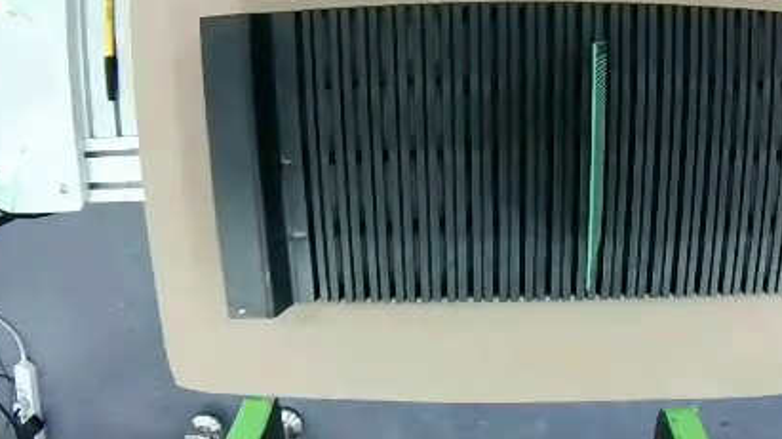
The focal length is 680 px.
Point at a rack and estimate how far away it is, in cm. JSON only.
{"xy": [423, 154], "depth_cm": 38.8}
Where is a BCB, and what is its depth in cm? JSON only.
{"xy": [596, 162], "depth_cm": 37.4}
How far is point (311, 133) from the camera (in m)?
0.385
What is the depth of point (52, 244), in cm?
139.4
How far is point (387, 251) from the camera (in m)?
0.407
